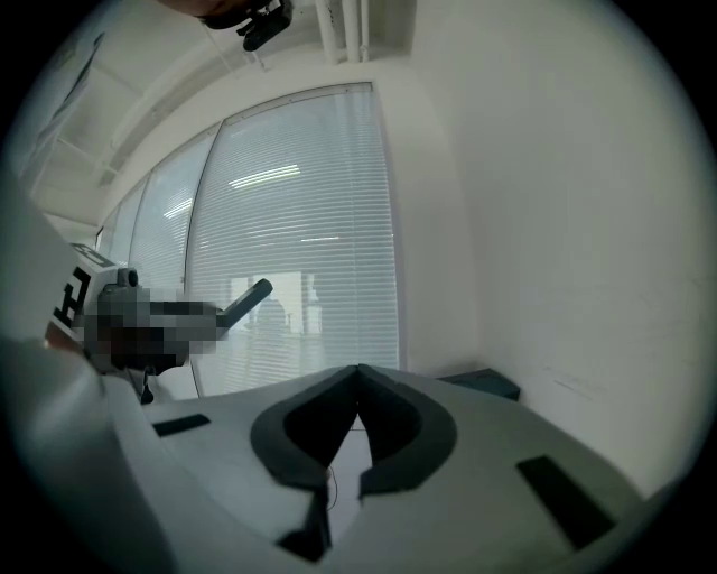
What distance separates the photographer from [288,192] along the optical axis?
645 mm

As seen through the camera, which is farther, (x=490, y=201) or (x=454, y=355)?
(x=454, y=355)

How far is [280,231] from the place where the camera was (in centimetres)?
63.8

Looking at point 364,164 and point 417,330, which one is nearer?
point 417,330

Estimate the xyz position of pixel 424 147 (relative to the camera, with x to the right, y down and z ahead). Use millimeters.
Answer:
(287, -601, 595)

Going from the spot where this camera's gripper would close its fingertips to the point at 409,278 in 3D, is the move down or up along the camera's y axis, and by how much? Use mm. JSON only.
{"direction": "up", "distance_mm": 74}

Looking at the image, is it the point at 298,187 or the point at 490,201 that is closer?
the point at 490,201

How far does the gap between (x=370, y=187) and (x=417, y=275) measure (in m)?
0.392

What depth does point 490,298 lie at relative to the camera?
0.465 metres

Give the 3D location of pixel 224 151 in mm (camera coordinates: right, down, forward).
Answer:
(-804, -798, 697)

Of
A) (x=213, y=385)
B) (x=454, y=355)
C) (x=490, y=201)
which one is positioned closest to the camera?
(x=490, y=201)

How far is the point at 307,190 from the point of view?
640 millimetres

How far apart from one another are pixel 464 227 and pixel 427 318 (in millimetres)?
373

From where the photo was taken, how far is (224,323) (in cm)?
14.5

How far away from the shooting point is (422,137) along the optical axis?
598 millimetres

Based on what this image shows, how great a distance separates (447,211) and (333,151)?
0.558 m

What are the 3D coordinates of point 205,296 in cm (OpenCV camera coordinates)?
(-73.0, 5.7, 64.5)

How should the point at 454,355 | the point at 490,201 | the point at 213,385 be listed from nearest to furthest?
1. the point at 490,201
2. the point at 454,355
3. the point at 213,385

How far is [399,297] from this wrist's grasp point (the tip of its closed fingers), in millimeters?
493

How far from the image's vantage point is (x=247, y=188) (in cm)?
66.2

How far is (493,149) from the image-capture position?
1.110 ft

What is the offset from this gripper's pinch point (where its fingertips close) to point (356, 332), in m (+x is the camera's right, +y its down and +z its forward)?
(0.001, 0.120, 0.494)

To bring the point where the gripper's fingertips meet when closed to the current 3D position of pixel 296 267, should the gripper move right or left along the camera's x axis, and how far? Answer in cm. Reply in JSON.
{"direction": "left", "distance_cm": 23.2}

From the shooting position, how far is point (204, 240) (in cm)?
66.4

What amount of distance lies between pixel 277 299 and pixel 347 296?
0.280 meters

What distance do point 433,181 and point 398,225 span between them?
252 mm

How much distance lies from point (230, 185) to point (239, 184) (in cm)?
6.4
